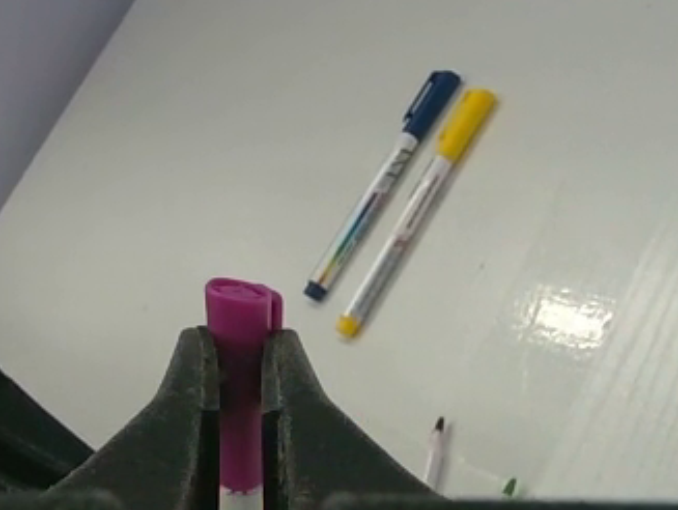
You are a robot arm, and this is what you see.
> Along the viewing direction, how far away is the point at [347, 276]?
41.5cm
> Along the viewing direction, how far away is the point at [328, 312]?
41.1cm
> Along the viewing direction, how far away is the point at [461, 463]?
32.6cm
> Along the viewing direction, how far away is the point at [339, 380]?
38.4cm
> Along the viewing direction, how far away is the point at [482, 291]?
36.3cm
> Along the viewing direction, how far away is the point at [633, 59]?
38.0cm
